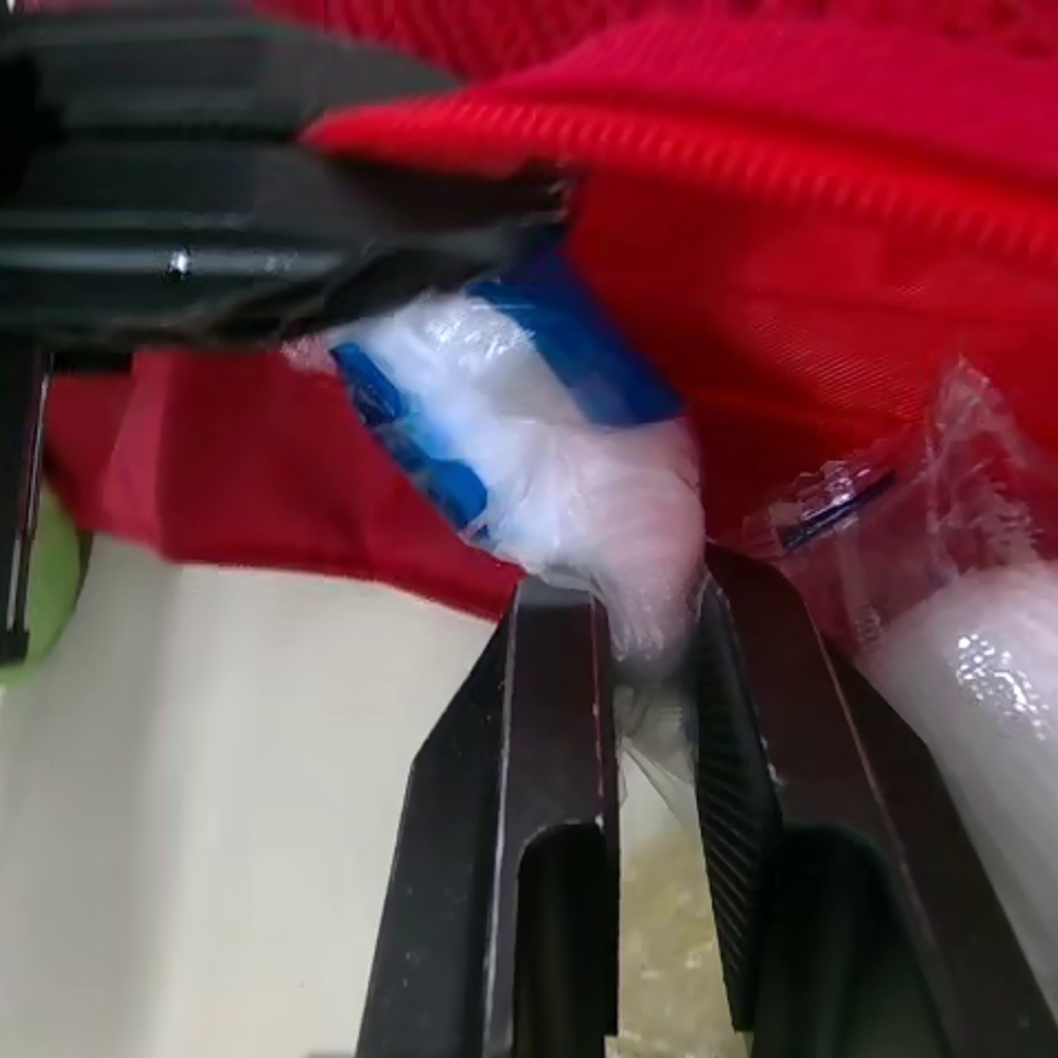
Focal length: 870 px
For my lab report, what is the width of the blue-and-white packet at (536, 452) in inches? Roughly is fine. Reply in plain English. Something like 1 in.
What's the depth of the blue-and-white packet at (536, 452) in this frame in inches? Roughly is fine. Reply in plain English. 3 in.
